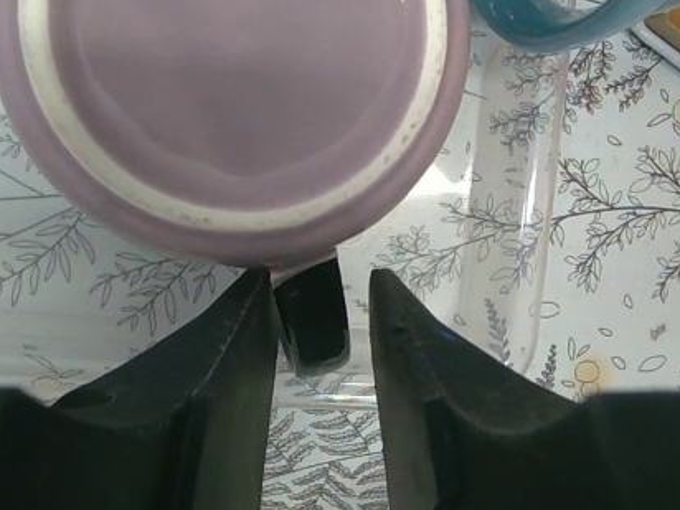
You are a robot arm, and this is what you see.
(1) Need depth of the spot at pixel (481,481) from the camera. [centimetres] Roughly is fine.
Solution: Its depth is about 5 centimetres.
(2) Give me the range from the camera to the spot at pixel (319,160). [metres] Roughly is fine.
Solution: The depth is 0.11 metres.
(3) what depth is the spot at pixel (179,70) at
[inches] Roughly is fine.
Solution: It's 4 inches away.
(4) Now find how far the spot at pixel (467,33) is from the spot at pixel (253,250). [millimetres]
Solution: Around 55 millimetres, point to point.
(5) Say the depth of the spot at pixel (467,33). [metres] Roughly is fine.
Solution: Estimated at 0.12 metres.
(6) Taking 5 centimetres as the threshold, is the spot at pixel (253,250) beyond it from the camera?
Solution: yes
